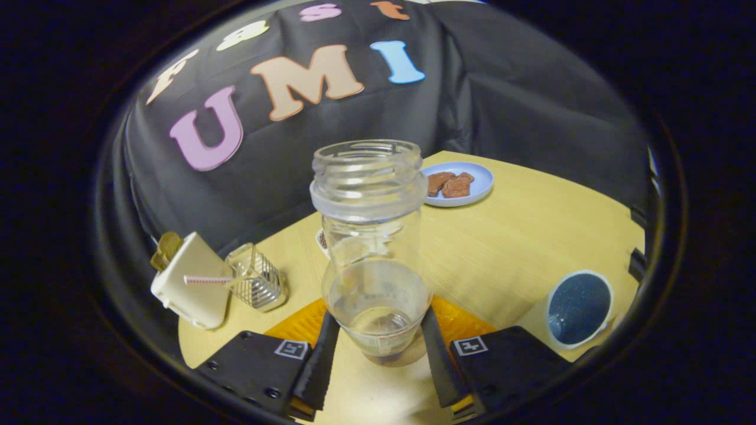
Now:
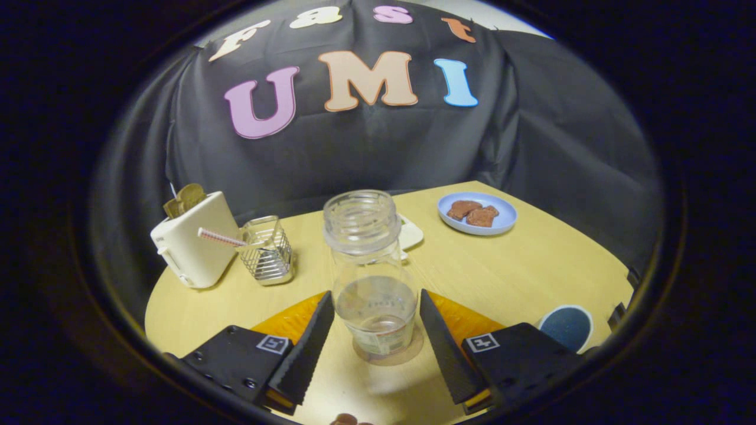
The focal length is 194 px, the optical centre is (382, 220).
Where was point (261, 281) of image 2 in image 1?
[261, 309]
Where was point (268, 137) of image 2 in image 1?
[224, 163]
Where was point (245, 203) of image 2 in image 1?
[224, 236]
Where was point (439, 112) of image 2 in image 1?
[388, 93]
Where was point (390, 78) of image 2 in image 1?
[330, 72]
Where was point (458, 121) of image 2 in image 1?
[409, 97]
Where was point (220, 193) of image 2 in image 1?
[195, 234]
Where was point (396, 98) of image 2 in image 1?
[341, 90]
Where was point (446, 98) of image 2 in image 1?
[392, 78]
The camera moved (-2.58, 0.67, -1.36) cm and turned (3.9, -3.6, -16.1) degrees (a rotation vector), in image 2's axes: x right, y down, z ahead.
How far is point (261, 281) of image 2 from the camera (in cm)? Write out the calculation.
In image 1: (261, 309)
Lens distortion: too large to triangulate
Depth by eye: about 24.7 cm
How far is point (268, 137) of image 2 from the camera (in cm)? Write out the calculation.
In image 1: (224, 163)
Lens distortion: too large to triangulate
Depth by eye: about 47.3 cm
